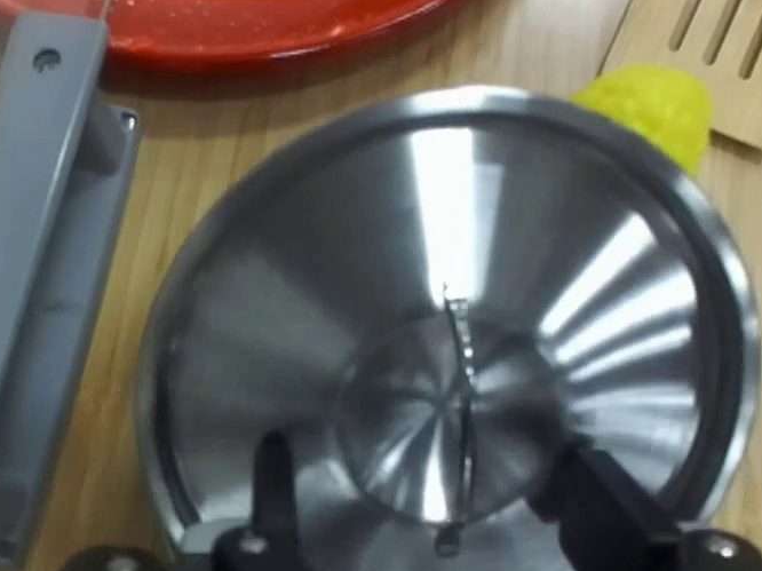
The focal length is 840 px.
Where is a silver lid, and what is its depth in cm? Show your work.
Pixel: (398, 290)
Edges: (191, 236), (725, 493)
Size in pixels = sqrt((725 - 191)^2 + (493 - 236)^2) = 593 px
Real size: about 11.4 cm
Depth = focal length * real size / size in pixels = 840 * 11.4 / 593 = 16.1 cm
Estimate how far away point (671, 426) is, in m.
0.161
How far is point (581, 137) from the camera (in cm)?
15.8
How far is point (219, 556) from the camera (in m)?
0.121
